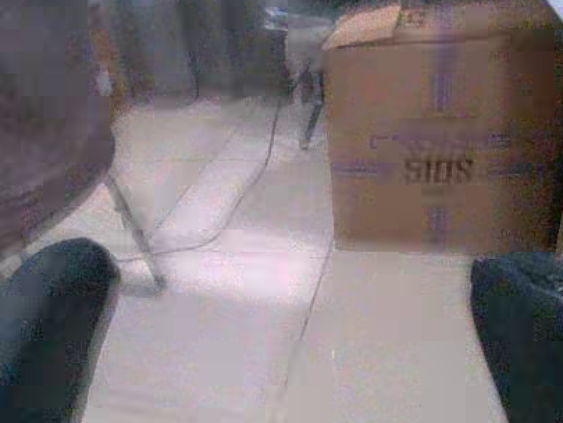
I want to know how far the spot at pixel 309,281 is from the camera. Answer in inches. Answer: 51in
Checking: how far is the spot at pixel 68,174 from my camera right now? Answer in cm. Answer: 100cm
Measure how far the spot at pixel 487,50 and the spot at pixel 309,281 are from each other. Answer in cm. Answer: 60cm
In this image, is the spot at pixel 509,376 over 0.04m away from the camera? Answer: yes
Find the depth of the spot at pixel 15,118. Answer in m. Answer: 0.86m
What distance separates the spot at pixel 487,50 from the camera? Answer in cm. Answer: 106cm
